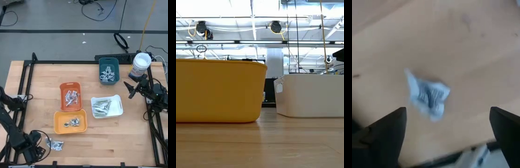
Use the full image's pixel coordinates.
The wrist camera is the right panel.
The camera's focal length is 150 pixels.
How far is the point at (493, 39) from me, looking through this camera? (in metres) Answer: Close to 0.111 m.
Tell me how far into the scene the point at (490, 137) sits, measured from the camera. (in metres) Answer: 0.155 m, roughly.
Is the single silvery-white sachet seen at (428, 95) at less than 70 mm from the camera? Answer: No.
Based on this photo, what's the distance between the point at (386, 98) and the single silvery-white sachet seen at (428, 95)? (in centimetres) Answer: approx 3.9 cm
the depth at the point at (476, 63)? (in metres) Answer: Close to 0.119 m.
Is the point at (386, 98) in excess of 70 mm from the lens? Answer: Yes.
